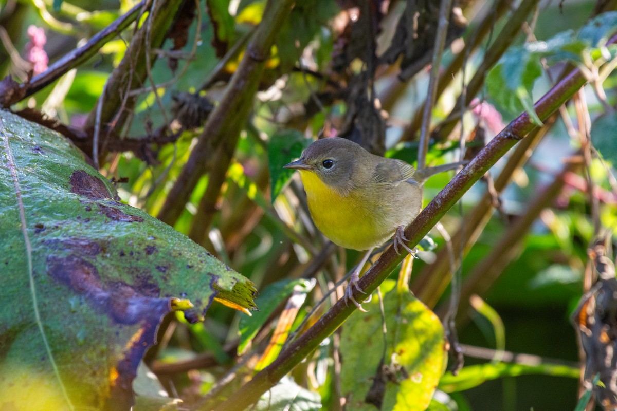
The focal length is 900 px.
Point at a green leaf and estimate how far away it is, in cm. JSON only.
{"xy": [499, 372], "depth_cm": 43.3}
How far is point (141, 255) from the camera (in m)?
0.276
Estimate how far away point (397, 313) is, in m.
0.365
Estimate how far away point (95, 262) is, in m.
0.271
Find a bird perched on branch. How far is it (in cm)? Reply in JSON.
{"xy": [361, 197], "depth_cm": 40.7}
